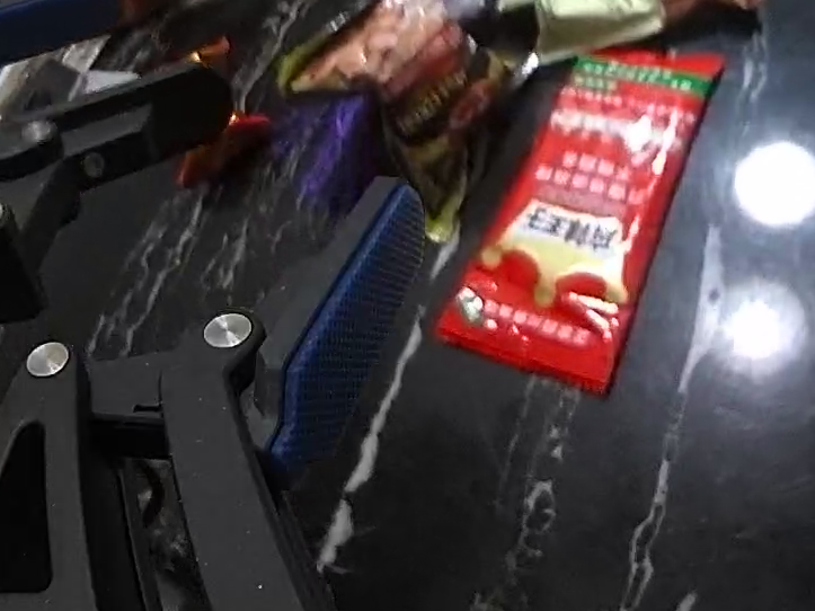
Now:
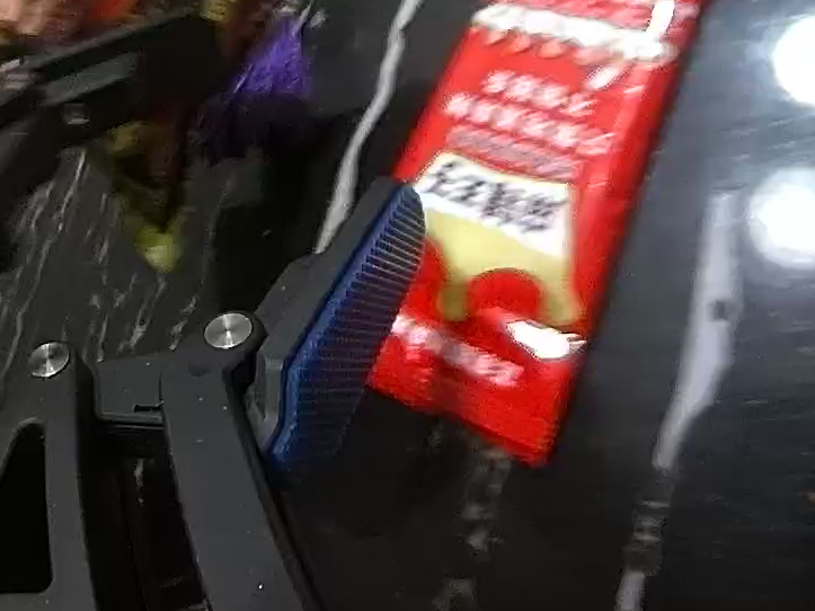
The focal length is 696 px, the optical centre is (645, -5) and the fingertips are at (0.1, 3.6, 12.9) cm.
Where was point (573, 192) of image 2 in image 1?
[623, 226]
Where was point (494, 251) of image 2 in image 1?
[572, 262]
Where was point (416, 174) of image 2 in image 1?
[512, 216]
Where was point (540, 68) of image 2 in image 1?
[598, 150]
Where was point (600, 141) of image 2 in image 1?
[638, 196]
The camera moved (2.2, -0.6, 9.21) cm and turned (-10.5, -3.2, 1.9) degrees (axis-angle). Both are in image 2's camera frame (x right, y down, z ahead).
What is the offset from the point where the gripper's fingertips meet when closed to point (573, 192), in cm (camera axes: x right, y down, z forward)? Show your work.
In image 1: (623, 226)
Lens distortion: too large to triangulate
Depth by eye ≈ 13.7 cm
Right of the camera = (x − centre x) × depth ÷ focal length = (573 − 645) × 13.7 ÷ 696 = -1.4 cm
Down from the camera = (y − centre y) × depth ÷ focal length = (192 − (-5)) × 13.7 ÷ 696 = 3.9 cm
Offset = (right, down, depth) − fingertips = (-1.4, 3.9, 13.7) − (0.1, 3.6, 12.9) = (-1.5, 0.3, 0.8) cm
Between the fingers? maybe
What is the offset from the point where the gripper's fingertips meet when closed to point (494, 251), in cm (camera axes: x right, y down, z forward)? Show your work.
In image 1: (572, 262)
Lens distortion: large, but it has little effect on this depth
With the camera's turn undone = (572, 262) rotated by (10.5, 3.2, -1.9) degrees = (620, 125)
Disparity in x = 620 − 494 = 126 px
Pixels from centre = 620 − 645 = -25 px
Depth = (focal length × move right − pixels from centre × move ahead) ÷ disparity = (696 × 2.2 − (-25) × 9.21) ÷ 126 = (1531.2 − (-230.25)) ÷ 126 = 1761.45 ÷ 126 = 14.0 cm
Right of the camera ≈ -3.2 cm
Down from the camera ≈ 5.5 cm
Offset = (right, down, depth) − fingertips = (-3.2, 5.5, 14.0) − (0.1, 3.6, 12.9) = (-3.3, 1.9, 1.1) cm
Between the fingers? no
